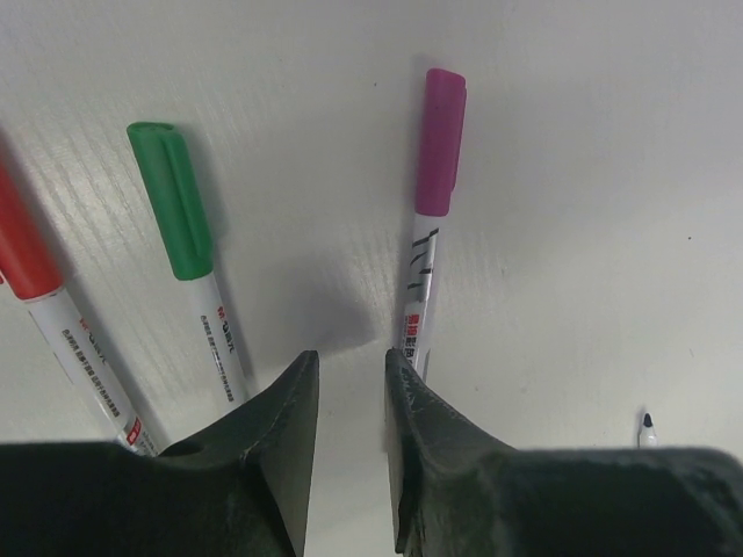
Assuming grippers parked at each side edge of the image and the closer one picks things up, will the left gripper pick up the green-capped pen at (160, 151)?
Yes.

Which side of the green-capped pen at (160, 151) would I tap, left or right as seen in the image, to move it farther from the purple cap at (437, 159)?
Right.

